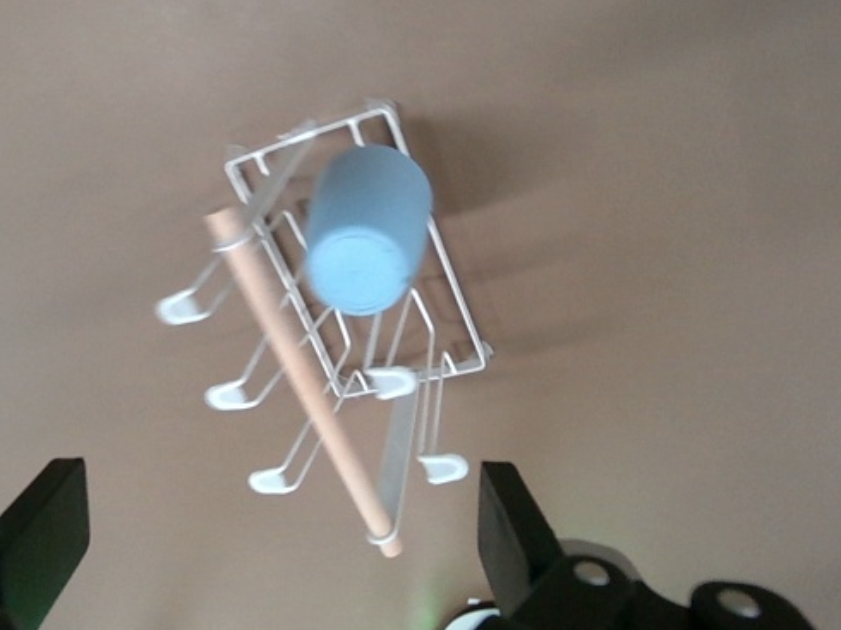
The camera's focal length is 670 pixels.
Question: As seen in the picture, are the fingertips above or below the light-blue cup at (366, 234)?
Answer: The fingertips appear below the light-blue cup at (366, 234) in the picture.

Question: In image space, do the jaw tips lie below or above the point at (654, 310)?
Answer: In the photo, the jaw tips are below the point at (654, 310).

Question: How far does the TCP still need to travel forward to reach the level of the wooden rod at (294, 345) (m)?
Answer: About 0.196m along the axis.

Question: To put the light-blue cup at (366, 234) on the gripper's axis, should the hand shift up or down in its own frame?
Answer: You'd move up.

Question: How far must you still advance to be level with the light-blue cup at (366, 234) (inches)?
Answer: Estimated 6.9in.

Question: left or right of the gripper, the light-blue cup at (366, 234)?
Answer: That's right.

